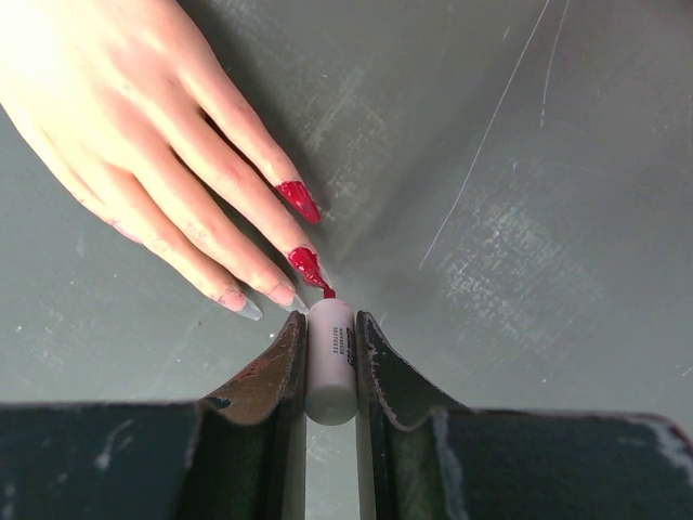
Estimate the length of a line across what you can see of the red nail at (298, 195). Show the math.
Actual span ≈ 2.0 cm
Opposite edges: (286, 182), (320, 217)
Span in pixels = √((320 - 286)² + (217 - 182)²) = 49 px
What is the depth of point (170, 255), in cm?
17.1
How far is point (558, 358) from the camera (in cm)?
18.7
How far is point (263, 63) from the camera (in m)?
0.16
